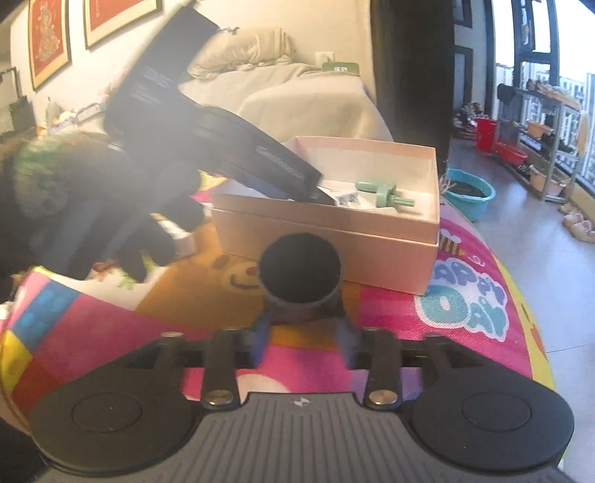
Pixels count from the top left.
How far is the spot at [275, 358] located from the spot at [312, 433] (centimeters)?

Roughly 13.9 cm

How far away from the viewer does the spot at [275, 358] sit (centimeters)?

Roughly 17.9 cm

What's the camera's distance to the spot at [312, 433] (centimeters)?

Roughly 4.7 cm

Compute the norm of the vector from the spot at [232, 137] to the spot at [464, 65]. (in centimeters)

Roughly 377.2 cm

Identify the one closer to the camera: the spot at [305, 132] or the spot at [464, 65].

The spot at [305, 132]

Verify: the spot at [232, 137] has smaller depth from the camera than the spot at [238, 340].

No

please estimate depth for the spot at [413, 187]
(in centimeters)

Roughly 34.0 cm

